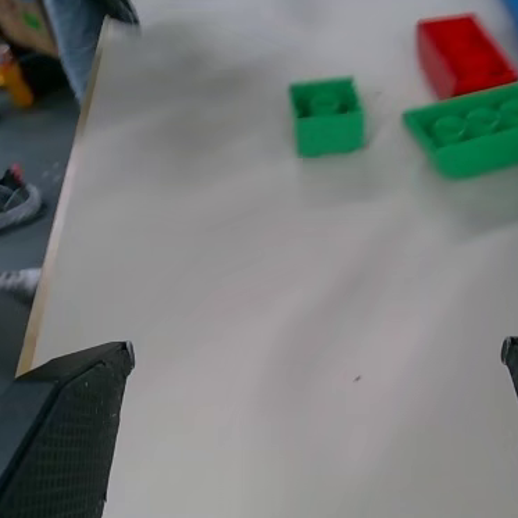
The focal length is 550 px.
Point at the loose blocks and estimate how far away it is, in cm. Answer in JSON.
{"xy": [328, 115], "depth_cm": 24.7}
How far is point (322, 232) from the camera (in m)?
0.23
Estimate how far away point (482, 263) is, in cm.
20.8
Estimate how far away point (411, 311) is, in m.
0.20
